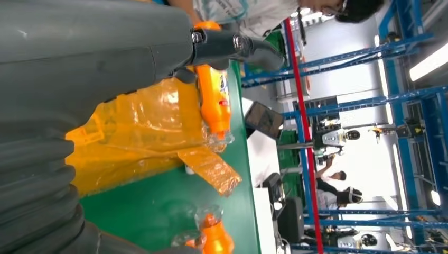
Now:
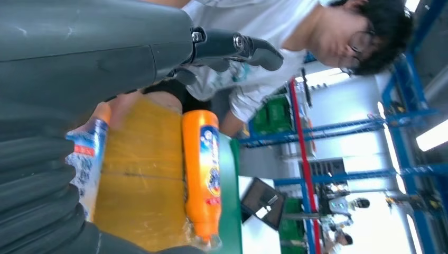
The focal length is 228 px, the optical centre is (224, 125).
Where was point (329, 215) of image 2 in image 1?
[322, 147]
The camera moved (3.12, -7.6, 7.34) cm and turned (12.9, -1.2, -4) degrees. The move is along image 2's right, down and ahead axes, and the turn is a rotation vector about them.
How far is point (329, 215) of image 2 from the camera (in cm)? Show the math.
Match in image 1: (322, 147)
Lens distortion: small
Corrected for the turn = (322, 147) rotated by (-12.9, 1.2, 4) degrees = (329, 209)
Parallax in y = 209 − 215 = -6 px, too small to triangulate
Estimated depth ≈ 387.5 cm
